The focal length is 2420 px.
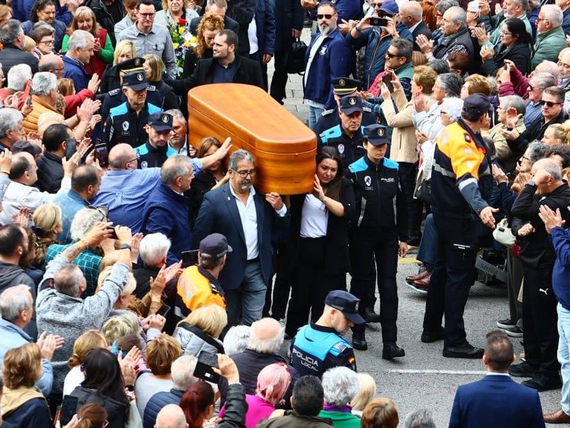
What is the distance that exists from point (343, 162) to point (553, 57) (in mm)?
6710

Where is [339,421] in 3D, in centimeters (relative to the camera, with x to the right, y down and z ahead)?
(34, 130, 1522)

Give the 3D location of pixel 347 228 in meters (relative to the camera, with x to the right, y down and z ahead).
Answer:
(0.56, 0.13, 21.90)

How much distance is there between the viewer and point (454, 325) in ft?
72.7

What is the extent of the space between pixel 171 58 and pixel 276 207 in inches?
272

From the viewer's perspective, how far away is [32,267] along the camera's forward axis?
700 inches

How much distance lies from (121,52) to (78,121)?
1.63 metres

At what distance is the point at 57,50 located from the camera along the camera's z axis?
95.1ft

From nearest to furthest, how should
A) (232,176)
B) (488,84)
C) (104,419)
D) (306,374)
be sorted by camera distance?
(104,419), (306,374), (232,176), (488,84)

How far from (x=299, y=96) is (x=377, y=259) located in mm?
13349

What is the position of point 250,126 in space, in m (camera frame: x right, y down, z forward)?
(-0.30, -0.75, 20.80)

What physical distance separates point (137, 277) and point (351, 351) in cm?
228

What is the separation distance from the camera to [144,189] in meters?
20.6

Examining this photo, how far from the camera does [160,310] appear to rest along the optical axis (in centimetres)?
1816

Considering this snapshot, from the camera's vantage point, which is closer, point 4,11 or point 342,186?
point 342,186

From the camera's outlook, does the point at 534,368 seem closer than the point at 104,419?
No

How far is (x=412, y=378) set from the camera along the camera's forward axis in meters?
21.5

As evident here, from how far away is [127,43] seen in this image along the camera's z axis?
24554 mm

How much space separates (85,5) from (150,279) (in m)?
11.7

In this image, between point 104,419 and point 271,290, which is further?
point 271,290

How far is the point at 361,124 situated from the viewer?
23.2m

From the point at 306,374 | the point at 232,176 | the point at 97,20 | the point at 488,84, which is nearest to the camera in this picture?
the point at 306,374

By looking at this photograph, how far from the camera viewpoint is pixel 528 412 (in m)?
15.3
